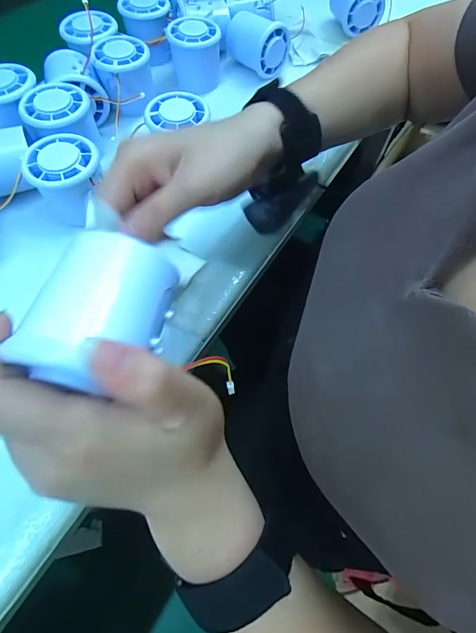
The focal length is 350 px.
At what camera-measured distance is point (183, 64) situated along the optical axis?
1.288 ft

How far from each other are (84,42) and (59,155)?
0.526 feet

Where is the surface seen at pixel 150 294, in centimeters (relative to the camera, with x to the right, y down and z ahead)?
(-3.6, -1.0, 14.7)

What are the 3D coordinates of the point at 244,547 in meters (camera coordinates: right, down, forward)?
(0.003, 0.099, 0.171)

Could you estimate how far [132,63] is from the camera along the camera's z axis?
12.32 inches

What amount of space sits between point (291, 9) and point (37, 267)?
0.470 meters

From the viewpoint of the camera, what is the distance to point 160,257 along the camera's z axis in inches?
5.86

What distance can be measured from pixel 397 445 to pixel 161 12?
457 millimetres

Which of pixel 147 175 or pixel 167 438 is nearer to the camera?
pixel 167 438

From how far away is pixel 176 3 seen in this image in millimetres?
357

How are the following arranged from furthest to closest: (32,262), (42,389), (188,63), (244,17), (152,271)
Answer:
(188,63)
(244,17)
(32,262)
(152,271)
(42,389)

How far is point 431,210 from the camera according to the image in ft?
0.511

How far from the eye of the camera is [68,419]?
0.128m

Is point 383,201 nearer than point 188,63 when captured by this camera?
Yes

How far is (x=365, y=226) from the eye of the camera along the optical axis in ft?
0.607

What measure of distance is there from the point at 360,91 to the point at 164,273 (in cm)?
21.4

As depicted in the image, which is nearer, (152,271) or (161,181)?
(152,271)

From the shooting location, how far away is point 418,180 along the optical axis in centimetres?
16.3

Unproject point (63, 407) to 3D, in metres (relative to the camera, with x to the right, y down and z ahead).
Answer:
(-0.059, 0.029, 0.128)

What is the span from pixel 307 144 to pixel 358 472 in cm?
19.3

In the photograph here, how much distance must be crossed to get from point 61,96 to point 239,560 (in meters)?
0.358

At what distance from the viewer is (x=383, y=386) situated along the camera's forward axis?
14.9 centimetres

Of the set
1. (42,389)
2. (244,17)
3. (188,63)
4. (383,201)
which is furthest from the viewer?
(188,63)
